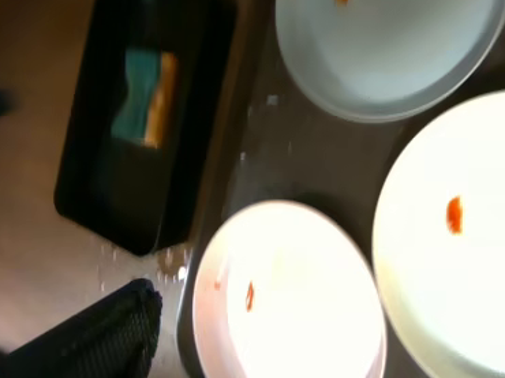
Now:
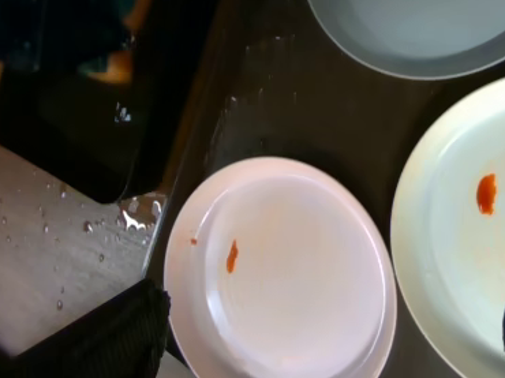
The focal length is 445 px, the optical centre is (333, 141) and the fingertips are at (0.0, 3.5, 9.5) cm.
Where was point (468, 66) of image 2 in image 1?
[424, 101]
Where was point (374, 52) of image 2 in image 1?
[347, 101]
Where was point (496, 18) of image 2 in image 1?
[442, 57]
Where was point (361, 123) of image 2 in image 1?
[345, 164]
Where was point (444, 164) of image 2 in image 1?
[414, 188]
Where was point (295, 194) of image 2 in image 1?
[298, 234]
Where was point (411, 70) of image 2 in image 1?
[377, 112]
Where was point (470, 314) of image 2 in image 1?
[454, 333]
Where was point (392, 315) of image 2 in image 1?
[384, 339]
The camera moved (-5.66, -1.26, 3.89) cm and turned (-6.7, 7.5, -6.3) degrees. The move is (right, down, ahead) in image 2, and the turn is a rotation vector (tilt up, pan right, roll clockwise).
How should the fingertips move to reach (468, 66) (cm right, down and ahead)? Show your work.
In image 1: (424, 101)
Lens distortion: small
With the camera's turn undone = (424, 101) rotated by (6.7, -7.5, 6.3) degrees = (372, 56)
Parallax in x = 372 - 468 = -96 px
Pixels from centre = 372 - 333 = 39 px
Depth = (focal length * move right - pixels from centre * move ahead) / parallax = (445 * (-5.66) - 39 * 3.89) / (-96) = (-2518.7 - 151.71) / (-96) = -2670.41 / (-96) = 27.8 cm
Right of the camera = (x - centre x) * depth / focal length = (468 - 333) * 27.8 / 445 = 8.4 cm
Down from the camera = (y - centre y) * depth / focal length = (66 - 141) * 27.8 / 445 = -4.7 cm
From the fingertips = (right, down, depth) - fingertips = (8.4, -4.7, 27.8) - (0.0, 3.5, 9.5) = (8.4, -8.2, 18.3) cm
If I closed now, would that point be between the fingertips? no
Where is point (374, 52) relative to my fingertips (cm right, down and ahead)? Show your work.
In image 1: (347, 101)
Lens distortion: small
With the camera's turn undone = (347, 101) rotated by (6.7, -7.5, 6.3) degrees = (296, 46)
Parallax in x = 296 - 374 = -78 px
Pixels from centre = 296 - 333 = -37 px
Depth = (focal length * move right - pixels from centre * move ahead) / parallax = (445 * (-5.66) - (-37) * 3.89) / (-78) = (-2518.7 - (-143.93)) / (-78) = -2374.77 / (-78) = 30.4 cm
Right of the camera = (x - centre x) * depth / focal length = (374 - 333) * 30.4 / 445 = 2.8 cm
Down from the camera = (y - centre y) * depth / focal length = (52 - 141) * 30.4 / 445 = -6.1 cm
From the fingertips = (right, down, depth) - fingertips = (2.8, -6.1, 30.4) - (0.0, 3.5, 9.5) = (2.8, -9.6, 20.9) cm
If I closed now, would that point be between the fingertips? no
